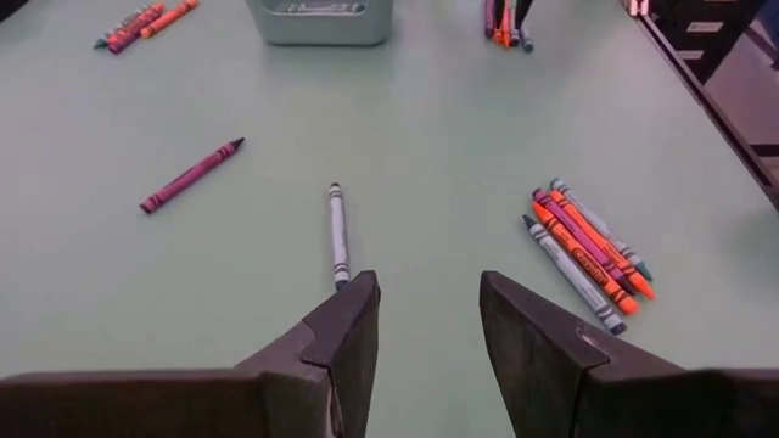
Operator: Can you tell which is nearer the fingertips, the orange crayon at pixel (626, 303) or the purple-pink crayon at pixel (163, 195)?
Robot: The orange crayon.
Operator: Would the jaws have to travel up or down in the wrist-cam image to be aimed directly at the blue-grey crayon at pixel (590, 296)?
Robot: Down.
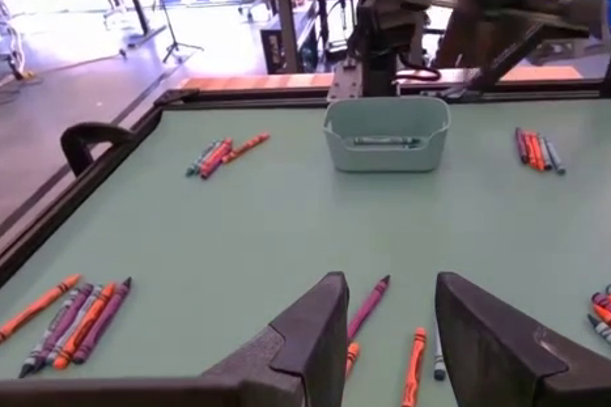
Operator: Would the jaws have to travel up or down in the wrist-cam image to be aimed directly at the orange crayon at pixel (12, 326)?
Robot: Down.
